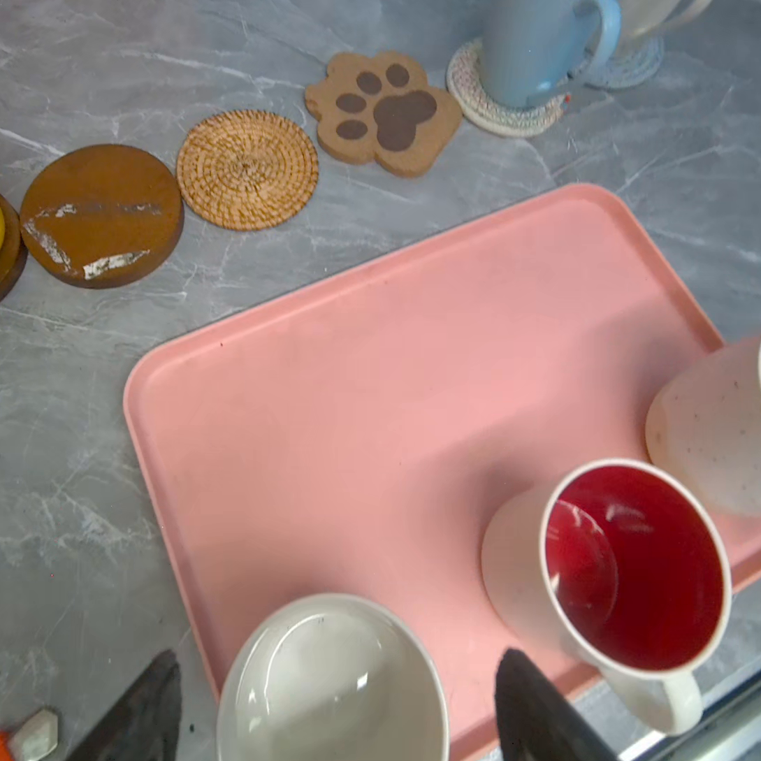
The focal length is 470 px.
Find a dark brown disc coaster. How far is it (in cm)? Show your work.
Position in the image: (103, 211)
Opposite edges: (21, 216), (183, 216)
Span in pixels = 183 − 21 = 162 px
Physical span ≈ 11.0 cm
Distance from the camera = focal length × physical span ÷ span in pixels = 470 × 11.0 ÷ 162 = 31.9 cm
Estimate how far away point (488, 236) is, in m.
0.350
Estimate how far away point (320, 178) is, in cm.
36.3
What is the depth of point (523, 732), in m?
0.081
